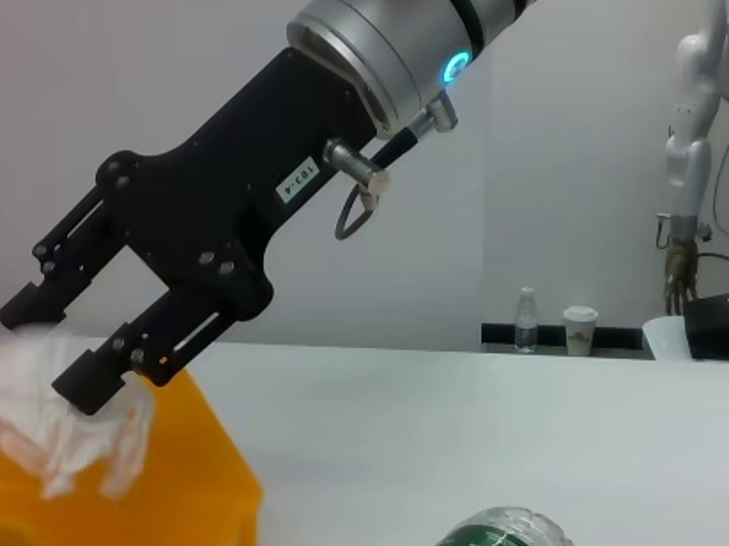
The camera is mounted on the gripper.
the depth at point (174, 424), in cm? Leave out the unit.
Answer: 43.3
What distance is point (676, 151) from the camera at, in cm? Leave out the unit.
Answer: 222.2
Which would the camera see as farther away: point (46, 145) or point (611, 490)?
Answer: point (46, 145)
